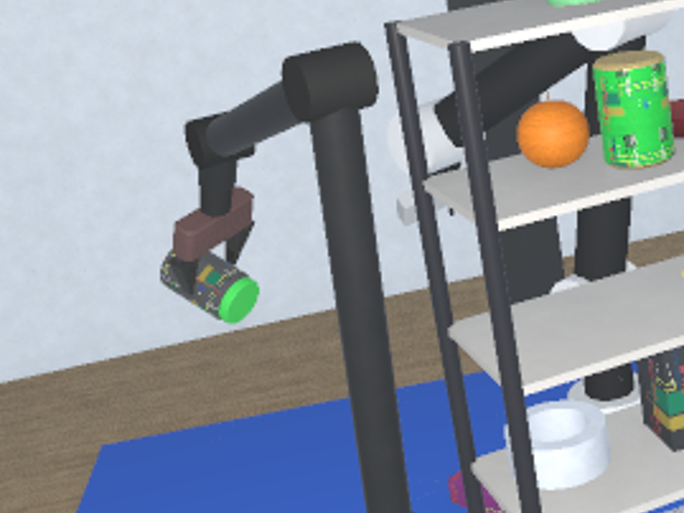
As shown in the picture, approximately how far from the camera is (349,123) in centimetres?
116.9

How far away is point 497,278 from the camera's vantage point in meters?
1.15

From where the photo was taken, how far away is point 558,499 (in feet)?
4.33

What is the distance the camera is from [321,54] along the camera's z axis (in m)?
1.15
